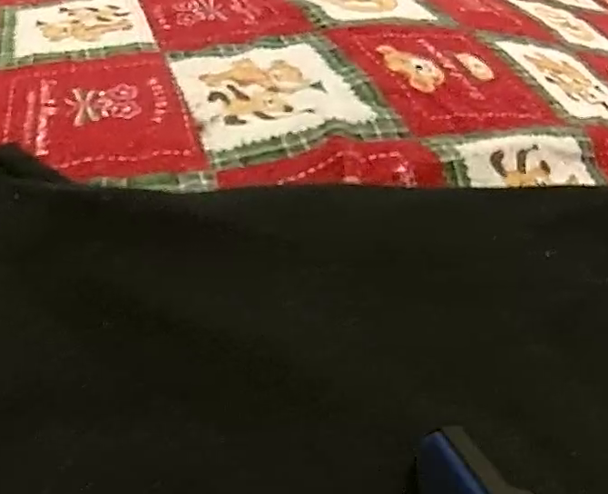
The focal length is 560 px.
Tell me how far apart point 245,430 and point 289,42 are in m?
0.208

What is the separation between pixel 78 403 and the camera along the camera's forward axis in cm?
11.0

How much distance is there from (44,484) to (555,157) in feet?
0.744

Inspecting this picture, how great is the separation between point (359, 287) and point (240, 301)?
0.108ft

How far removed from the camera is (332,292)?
0.146m

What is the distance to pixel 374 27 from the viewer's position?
28.9 centimetres

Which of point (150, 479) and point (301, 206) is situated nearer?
point (150, 479)

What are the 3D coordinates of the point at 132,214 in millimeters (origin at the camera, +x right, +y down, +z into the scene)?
(-45, -9, 140)

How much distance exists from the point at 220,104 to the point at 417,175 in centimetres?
8.4

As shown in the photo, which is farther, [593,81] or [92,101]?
[593,81]

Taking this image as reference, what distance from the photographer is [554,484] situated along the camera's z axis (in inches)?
4.76

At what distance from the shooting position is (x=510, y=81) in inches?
10.62

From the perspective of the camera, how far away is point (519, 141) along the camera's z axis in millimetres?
227

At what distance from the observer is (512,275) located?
0.166 meters

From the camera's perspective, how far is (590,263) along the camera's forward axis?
7.11 inches

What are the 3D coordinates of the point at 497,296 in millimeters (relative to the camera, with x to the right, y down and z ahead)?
(59, 14, 160)

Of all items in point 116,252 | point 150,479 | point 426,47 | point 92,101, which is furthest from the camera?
point 426,47

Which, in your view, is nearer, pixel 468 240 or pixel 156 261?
pixel 156 261

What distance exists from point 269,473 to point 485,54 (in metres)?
0.260

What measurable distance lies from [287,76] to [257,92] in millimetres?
20

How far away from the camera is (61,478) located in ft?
0.322

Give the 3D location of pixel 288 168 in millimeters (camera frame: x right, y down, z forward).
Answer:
(-5, -28, 196)

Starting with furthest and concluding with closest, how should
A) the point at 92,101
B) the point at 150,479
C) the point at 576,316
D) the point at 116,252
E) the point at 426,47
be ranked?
1. the point at 426,47
2. the point at 92,101
3. the point at 576,316
4. the point at 116,252
5. the point at 150,479
